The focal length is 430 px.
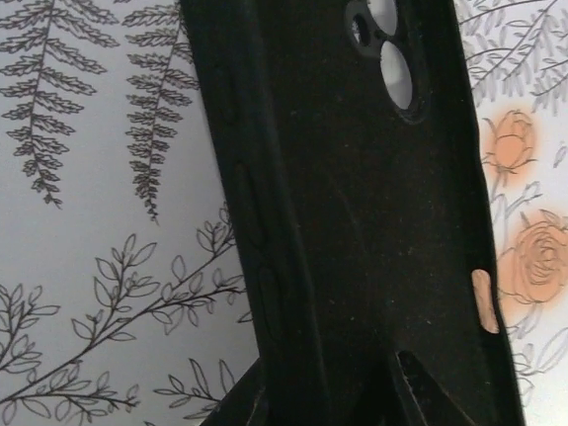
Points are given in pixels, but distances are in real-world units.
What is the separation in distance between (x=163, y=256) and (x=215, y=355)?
2.5cm

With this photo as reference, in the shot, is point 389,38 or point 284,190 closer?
point 284,190

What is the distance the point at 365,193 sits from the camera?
9.9cm

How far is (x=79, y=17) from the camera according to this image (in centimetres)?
8.8

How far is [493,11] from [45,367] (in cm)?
14.5

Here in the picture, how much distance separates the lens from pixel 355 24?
0.333 ft

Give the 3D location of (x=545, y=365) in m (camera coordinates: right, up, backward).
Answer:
(0.086, -0.050, -0.131)

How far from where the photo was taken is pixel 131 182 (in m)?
0.092

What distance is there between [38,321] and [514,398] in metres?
0.128

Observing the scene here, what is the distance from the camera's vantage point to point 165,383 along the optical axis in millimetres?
94

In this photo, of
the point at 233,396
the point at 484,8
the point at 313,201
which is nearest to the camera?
the point at 233,396

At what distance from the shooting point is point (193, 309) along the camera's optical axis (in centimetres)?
9.6

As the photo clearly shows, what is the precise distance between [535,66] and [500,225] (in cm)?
5.2

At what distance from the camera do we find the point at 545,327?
0.130m

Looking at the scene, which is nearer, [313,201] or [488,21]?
[313,201]

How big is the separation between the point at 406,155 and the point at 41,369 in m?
0.092

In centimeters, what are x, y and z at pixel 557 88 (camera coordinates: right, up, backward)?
(8.9, 4.1, -13.0)

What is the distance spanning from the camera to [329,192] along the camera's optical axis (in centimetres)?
9.3

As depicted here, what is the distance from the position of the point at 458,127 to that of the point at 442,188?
0.058 ft

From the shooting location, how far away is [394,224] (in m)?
0.104

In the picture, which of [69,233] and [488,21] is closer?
[69,233]

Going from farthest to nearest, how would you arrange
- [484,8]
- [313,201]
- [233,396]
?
[484,8] → [313,201] → [233,396]

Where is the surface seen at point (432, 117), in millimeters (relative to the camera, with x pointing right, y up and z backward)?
(40, 26, -112)
